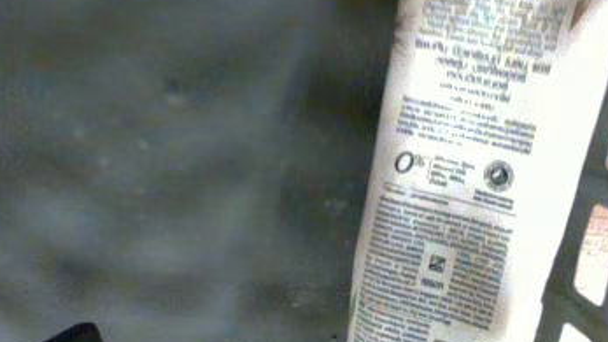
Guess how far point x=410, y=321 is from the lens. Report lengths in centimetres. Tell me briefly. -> The depth of point x=410, y=321 is 14.7 centimetres.
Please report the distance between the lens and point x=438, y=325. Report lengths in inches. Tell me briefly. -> Point x=438, y=325 sits 5.7 inches from the camera.
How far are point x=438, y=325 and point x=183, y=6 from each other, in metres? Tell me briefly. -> The estimated distance from point x=183, y=6 to point x=438, y=325 is 0.113 metres.
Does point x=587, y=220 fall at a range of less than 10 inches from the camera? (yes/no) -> Yes
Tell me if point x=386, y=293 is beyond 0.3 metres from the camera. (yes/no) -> No
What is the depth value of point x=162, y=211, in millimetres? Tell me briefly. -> The distance between the lens and point x=162, y=211 is 182 millimetres.
